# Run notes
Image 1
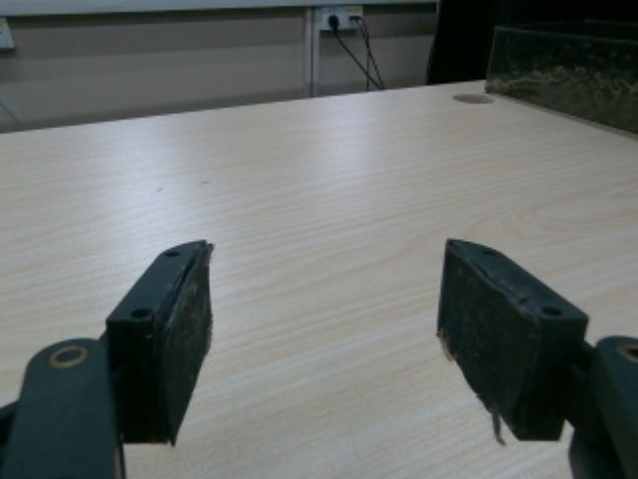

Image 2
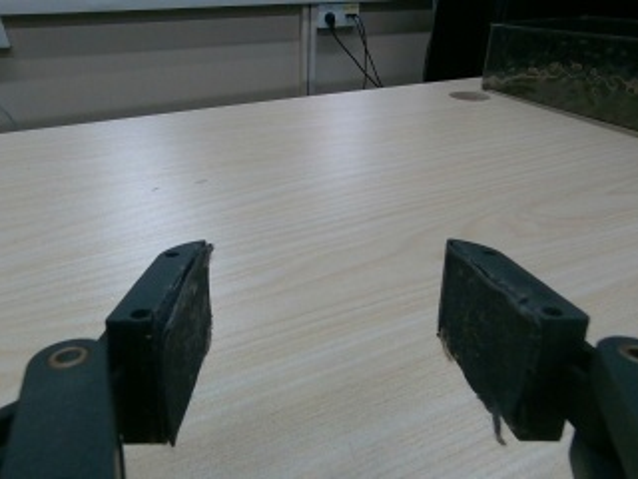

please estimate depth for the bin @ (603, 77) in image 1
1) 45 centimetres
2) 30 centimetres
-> 1)
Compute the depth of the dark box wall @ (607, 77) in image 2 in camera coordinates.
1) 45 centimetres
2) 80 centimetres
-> 1)
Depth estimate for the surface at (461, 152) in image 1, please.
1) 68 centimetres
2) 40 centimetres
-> 2)
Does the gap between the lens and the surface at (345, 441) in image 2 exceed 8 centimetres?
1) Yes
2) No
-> 1)
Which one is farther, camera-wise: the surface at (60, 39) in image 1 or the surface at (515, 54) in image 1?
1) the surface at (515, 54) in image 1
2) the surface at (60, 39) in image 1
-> 2)
